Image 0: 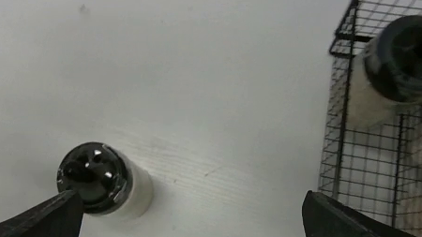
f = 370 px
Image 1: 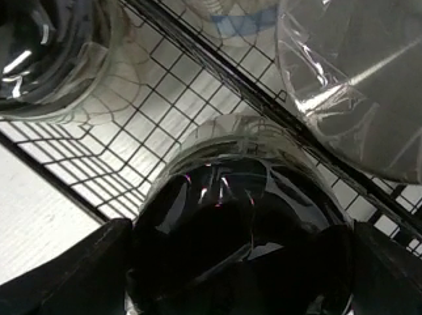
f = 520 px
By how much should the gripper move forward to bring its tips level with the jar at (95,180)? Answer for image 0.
Approx. 97 mm.
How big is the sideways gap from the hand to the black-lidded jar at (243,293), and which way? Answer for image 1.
Close to 1 mm right.
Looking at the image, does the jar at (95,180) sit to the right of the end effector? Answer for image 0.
Nope
